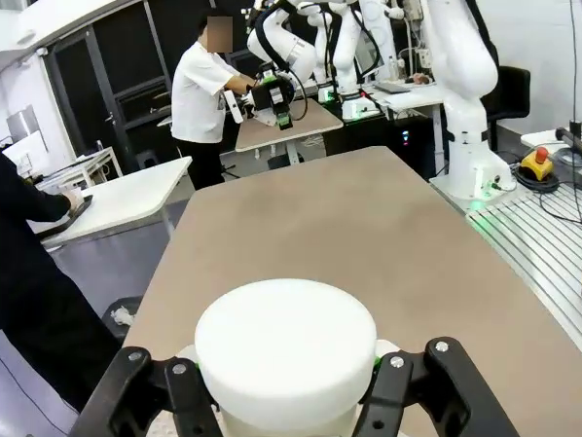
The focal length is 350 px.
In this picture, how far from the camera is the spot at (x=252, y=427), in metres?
Close to 0.09 meters.
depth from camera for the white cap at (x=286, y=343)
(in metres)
0.10 meters, roughly.
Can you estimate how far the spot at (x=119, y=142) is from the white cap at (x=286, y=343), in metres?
It comes to 4.97 meters.
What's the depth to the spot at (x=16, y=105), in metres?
I'd estimate 3.70 meters.
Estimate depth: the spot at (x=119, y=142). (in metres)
About 4.34 meters from the camera.
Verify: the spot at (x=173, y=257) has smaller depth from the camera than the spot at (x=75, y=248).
yes
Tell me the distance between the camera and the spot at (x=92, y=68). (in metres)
It's roughly 3.83 meters from the lens.
